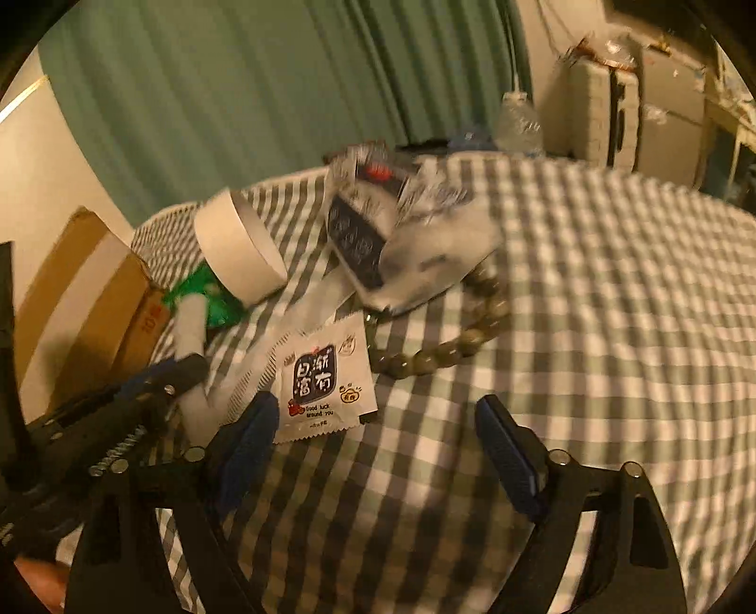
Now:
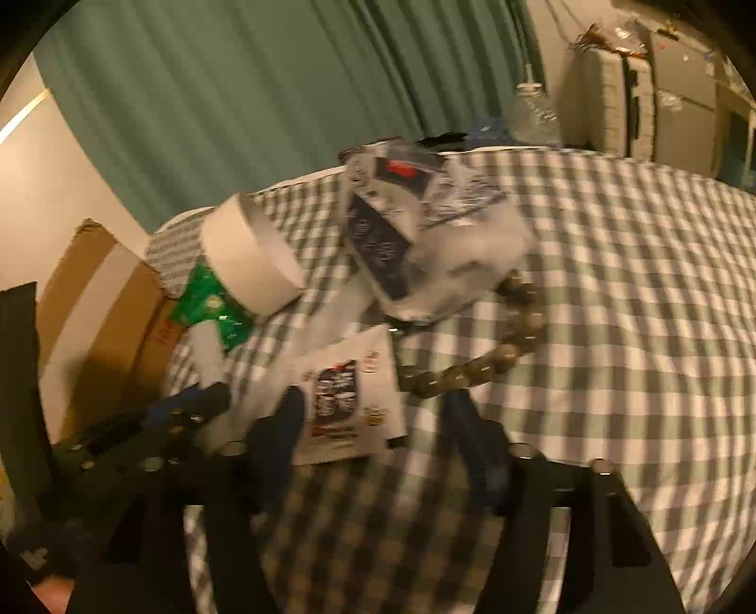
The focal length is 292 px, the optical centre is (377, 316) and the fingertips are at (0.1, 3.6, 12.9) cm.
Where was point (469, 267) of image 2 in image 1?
[438, 261]
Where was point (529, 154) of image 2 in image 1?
[502, 161]
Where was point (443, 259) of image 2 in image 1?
[415, 254]
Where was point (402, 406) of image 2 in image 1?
[375, 385]
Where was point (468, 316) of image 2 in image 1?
[439, 306]
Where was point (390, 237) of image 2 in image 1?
[368, 234]
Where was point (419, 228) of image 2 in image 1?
[394, 226]
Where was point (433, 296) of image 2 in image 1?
[405, 287]
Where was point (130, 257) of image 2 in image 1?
[120, 246]
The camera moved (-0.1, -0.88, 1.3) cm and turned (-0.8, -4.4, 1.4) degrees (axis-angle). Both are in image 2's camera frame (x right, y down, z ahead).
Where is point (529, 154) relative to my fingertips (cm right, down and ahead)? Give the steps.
In image 1: (502, 161)
Lens distortion: too large to triangulate
Estimated depth ≈ 16.4 cm
Right of the camera ≈ 10.8 cm
Down from the camera ≈ -11.5 cm
From the fingertips = (right, down, depth) − fingertips = (10.8, -11.5, 16.4) − (0.1, 3.6, 12.9) = (10.7, -15.1, 3.5) cm
Would the fingertips close on that exact spot? no
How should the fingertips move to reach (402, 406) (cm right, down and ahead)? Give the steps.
In image 1: (375, 385)
Lens distortion: too large to triangulate
Estimated depth ≈ 12.7 cm
Right of the camera ≈ 1.1 cm
Down from the camera ≈ 4.1 cm
From the fingertips = (right, down, depth) − fingertips = (1.1, 4.1, 12.7) − (0.1, 3.6, 12.9) = (1.0, 0.5, -0.2) cm
Would the fingertips close on that exact spot? yes
